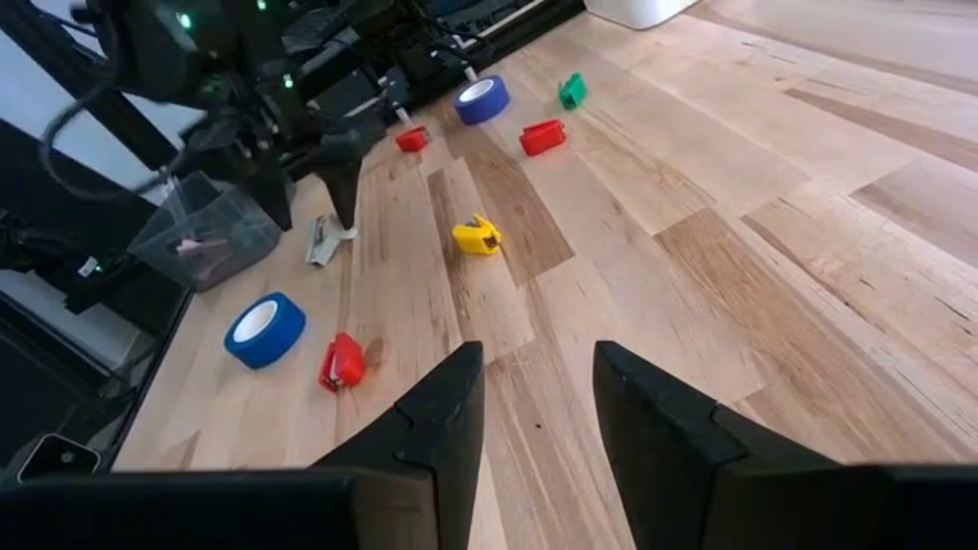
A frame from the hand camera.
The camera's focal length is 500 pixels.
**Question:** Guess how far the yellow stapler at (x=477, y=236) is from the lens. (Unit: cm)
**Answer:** ~35.7 centimeters

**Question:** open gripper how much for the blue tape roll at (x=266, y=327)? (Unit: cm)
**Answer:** ~5.8 centimeters

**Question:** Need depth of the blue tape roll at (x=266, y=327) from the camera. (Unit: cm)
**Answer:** ~38.6 centimeters

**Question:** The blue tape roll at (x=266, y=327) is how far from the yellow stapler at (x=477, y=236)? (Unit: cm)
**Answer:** ~18.3 centimeters

